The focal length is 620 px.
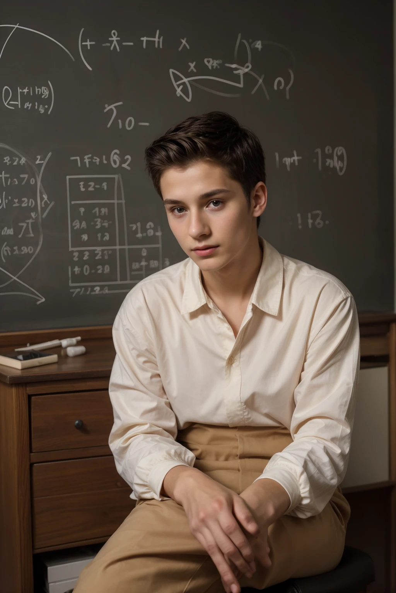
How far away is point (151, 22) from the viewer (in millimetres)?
2295

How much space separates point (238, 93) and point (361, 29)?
0.64m

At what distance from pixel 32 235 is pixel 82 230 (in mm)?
177

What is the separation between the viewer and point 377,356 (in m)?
2.40

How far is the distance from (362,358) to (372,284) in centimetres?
42

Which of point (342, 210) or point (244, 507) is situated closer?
point (244, 507)

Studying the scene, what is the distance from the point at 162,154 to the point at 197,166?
87mm

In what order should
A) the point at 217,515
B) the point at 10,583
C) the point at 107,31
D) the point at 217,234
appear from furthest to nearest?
the point at 107,31
the point at 10,583
the point at 217,234
the point at 217,515

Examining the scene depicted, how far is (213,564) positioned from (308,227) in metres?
1.63

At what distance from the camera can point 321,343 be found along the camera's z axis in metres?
1.40

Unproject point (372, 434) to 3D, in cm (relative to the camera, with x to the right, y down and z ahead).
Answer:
(69, 54, 241)

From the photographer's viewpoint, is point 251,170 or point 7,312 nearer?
point 251,170

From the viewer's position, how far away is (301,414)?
54.7 inches

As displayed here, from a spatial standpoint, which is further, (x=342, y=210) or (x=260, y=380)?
(x=342, y=210)

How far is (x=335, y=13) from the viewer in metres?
2.55

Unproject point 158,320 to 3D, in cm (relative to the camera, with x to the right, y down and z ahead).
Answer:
(-10, 6, 151)

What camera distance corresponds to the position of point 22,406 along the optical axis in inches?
68.4

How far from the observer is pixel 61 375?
176 centimetres

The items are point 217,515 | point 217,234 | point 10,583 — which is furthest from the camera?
point 10,583

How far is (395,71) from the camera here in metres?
2.64

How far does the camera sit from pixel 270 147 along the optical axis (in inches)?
98.4

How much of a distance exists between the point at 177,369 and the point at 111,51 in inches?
52.6

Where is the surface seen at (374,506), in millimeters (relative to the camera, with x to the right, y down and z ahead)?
(711, 848, 2479)
